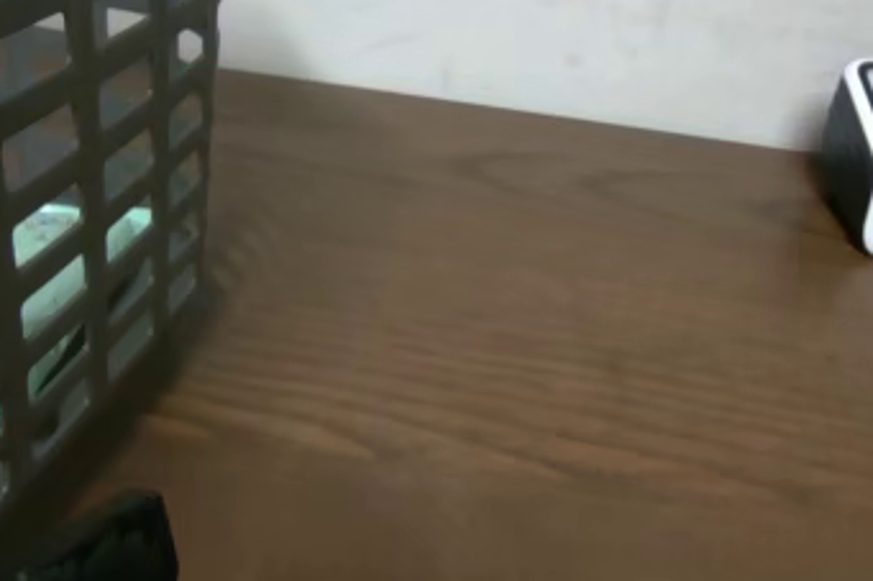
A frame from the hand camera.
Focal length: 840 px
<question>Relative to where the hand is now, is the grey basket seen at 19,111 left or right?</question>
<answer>Left</answer>
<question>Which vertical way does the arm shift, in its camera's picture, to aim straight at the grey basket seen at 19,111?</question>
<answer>Up</answer>
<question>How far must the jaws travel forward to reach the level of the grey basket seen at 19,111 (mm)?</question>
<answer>98 millimeters</answer>
